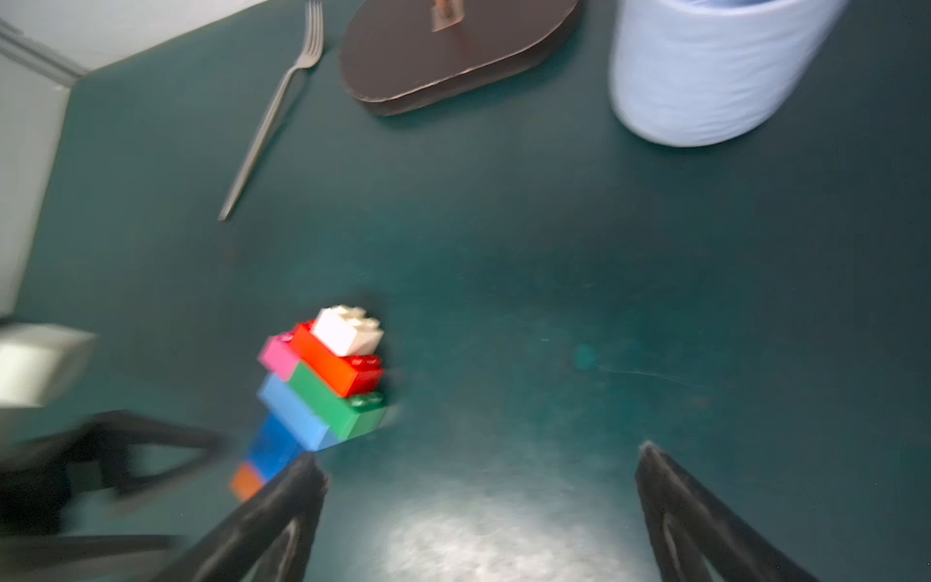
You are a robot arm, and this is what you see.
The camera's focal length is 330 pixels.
Centering the claw on the silver fork at pixel (x=312, y=51) means moving it 175 mm left and 142 mm up.
